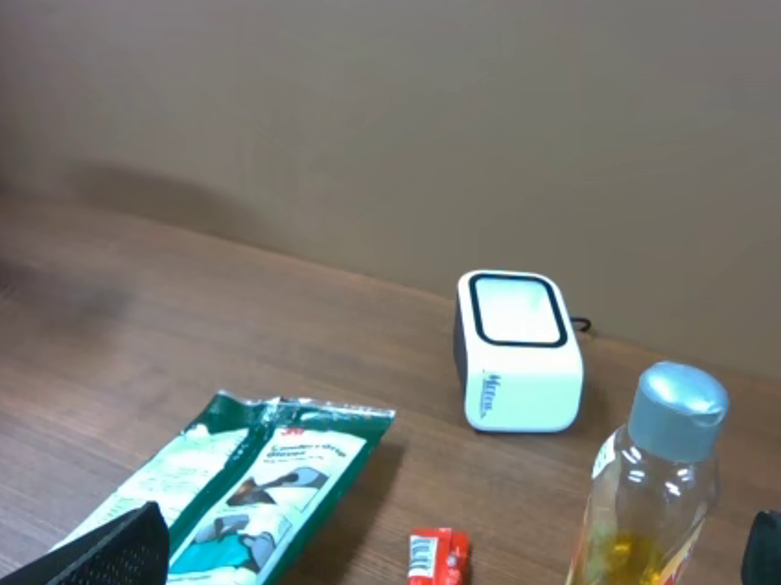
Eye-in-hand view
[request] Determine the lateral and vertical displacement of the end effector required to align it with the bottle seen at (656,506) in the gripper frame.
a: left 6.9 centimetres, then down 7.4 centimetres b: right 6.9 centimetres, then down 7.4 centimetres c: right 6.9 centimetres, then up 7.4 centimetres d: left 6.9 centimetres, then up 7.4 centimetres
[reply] b
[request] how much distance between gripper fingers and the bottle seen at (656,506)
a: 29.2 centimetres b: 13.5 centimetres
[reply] b
